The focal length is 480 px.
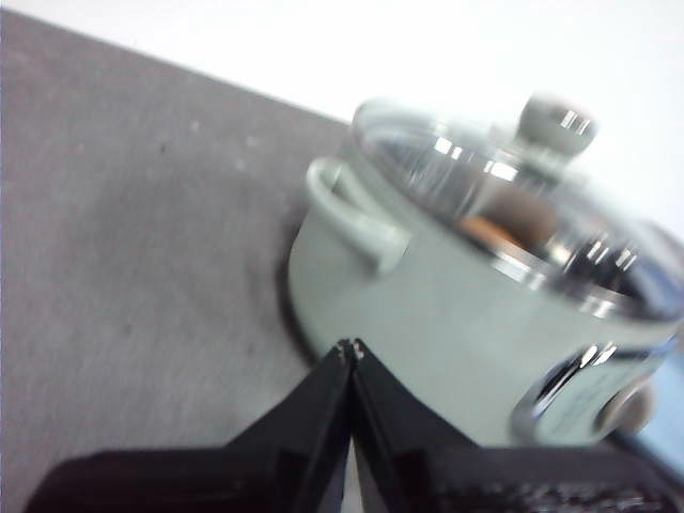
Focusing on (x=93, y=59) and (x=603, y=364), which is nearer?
(x=603, y=364)

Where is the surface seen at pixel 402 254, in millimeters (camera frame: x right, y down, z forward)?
(26, -1, 240)

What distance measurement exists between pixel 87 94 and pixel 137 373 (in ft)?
1.223

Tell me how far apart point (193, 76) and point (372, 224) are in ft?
1.825

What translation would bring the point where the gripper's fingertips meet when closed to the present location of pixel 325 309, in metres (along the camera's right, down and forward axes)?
(-0.014, 0.004, 0.153)

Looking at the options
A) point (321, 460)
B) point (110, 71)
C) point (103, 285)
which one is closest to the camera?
point (321, 460)

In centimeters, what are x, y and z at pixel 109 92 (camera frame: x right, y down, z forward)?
(-26.1, -17.9, 53.0)

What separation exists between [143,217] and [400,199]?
0.223 metres

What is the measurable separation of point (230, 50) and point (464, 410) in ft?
2.066

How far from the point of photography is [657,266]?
34.2 cm

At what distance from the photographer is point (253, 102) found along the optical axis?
0.694 metres

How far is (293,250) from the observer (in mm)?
338

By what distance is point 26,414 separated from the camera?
22.0 cm

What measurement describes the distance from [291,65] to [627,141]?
68.1cm

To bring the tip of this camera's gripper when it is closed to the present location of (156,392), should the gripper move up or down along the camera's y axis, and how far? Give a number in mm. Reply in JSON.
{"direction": "down", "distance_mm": 44}

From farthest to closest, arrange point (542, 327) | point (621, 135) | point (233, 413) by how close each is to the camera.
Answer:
point (621, 135) → point (233, 413) → point (542, 327)

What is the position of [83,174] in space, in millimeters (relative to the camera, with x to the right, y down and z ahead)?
(-210, -65, 386)

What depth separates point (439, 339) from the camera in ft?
0.796

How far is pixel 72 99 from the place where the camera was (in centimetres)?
48.1

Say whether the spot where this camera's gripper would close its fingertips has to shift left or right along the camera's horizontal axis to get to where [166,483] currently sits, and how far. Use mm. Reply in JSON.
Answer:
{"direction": "left", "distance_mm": 20}

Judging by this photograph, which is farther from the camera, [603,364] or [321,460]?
[603,364]

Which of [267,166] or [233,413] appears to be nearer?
[233,413]

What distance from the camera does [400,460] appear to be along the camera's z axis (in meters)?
0.070

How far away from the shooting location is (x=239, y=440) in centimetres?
8.1

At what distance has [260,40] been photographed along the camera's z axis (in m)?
0.702

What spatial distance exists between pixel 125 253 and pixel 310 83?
0.512m

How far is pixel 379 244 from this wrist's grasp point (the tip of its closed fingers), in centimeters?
10.7
